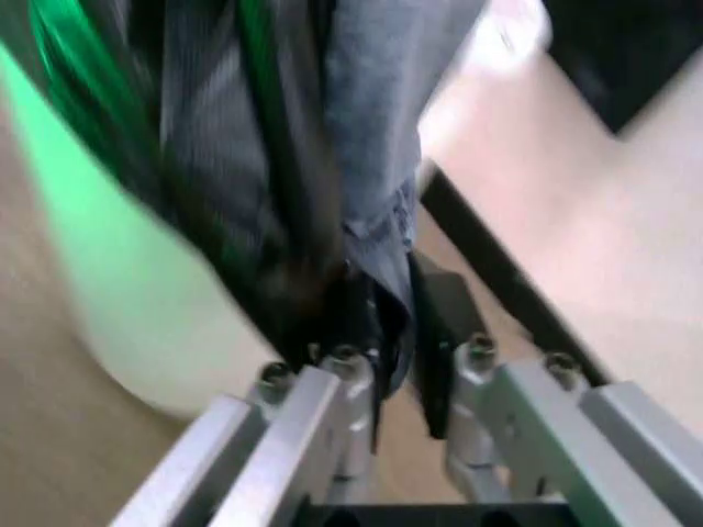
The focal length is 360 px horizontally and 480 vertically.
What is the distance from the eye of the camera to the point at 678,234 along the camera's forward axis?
36.9cm

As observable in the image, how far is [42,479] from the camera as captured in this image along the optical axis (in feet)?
0.73

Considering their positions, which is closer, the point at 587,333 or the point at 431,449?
the point at 431,449

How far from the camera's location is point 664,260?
1.256 ft

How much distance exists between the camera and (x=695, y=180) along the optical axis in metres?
0.35

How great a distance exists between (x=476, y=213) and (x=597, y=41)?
0.20 metres

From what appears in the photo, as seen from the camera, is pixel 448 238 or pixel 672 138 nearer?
pixel 672 138

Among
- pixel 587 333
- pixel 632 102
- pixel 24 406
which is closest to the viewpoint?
pixel 24 406

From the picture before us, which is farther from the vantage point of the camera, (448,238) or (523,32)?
(448,238)

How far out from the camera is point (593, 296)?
0.44 m

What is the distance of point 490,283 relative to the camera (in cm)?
50.7

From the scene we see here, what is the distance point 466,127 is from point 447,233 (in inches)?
4.53

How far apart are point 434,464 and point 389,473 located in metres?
0.05

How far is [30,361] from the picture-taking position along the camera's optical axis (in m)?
0.24

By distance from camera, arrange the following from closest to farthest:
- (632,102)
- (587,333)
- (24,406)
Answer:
(24,406) → (632,102) → (587,333)

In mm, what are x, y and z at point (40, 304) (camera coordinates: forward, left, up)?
(263, 229, -21)

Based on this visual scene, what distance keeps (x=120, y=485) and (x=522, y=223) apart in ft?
1.54

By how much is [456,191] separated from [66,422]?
464mm

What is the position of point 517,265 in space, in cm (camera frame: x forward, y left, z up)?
(48.1, -23.2, 0.2)

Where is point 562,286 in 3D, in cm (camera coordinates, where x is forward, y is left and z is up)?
(45.4, -27.7, -1.8)

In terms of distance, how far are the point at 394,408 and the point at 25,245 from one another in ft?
1.09

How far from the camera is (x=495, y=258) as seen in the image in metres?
0.50

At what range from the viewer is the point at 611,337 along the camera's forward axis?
43.6cm
